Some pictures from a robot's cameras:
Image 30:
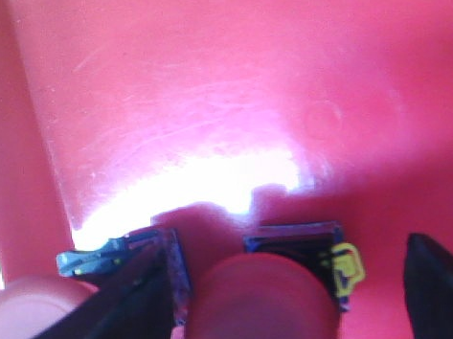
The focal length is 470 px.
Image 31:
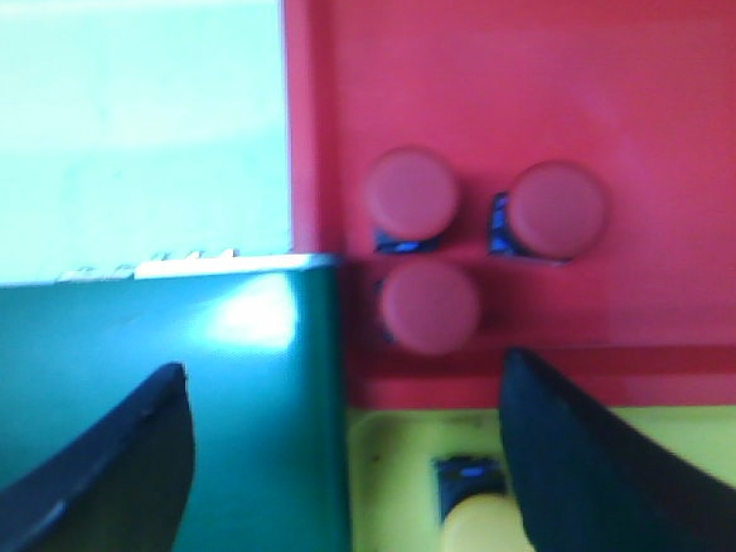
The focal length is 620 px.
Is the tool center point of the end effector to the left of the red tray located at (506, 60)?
yes

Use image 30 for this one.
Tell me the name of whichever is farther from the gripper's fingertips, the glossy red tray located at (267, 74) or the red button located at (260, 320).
glossy red tray

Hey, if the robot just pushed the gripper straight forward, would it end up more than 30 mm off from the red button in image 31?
yes

